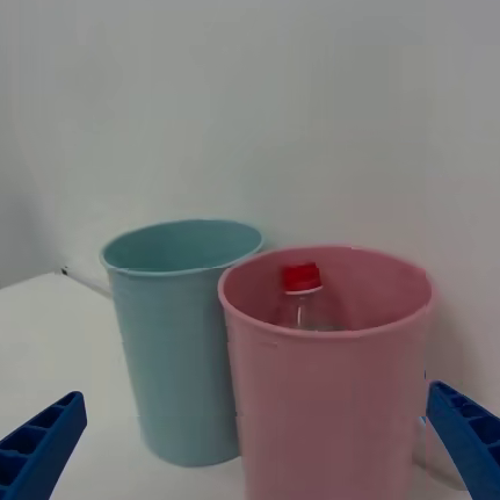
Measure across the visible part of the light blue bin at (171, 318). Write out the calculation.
True span ≈ 26.0 cm
Edge pixels: (158, 455), (185, 220)
Span in the image = √((185 − 158)² + (455 − 220)²) = 237 px
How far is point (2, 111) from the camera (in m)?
0.968
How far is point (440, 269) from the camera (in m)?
0.386
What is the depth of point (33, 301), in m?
0.889
